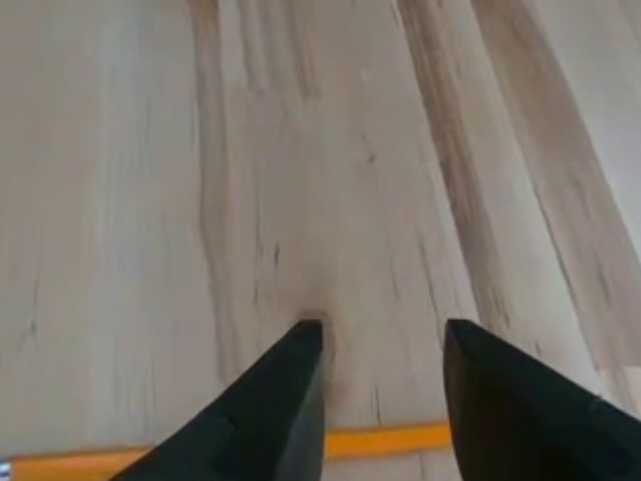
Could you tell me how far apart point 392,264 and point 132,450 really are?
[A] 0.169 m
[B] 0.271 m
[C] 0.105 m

[C] 0.105 m

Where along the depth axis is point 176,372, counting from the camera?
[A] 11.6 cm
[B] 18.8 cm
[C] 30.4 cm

[B] 18.8 cm

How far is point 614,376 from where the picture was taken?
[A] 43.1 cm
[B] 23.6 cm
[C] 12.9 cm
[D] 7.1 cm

[B] 23.6 cm

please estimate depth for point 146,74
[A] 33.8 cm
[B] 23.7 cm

[B] 23.7 cm

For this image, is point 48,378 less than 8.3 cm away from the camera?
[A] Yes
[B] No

[B] No

